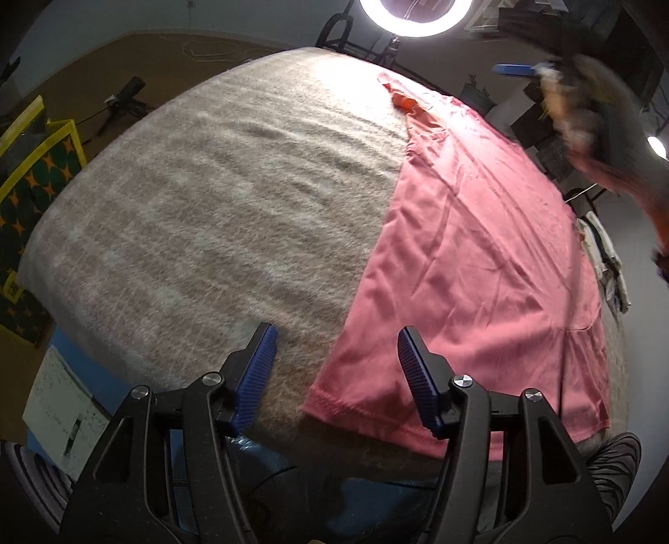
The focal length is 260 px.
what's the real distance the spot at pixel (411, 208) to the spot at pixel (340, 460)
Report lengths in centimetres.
16.9cm
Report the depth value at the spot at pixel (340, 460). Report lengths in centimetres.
9.7cm
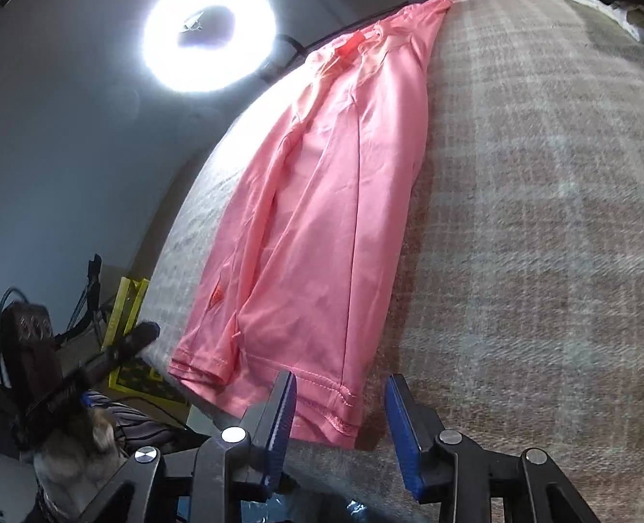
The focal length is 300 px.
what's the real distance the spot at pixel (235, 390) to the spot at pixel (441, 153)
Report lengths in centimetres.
22.1cm
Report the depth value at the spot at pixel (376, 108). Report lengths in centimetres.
24.5cm
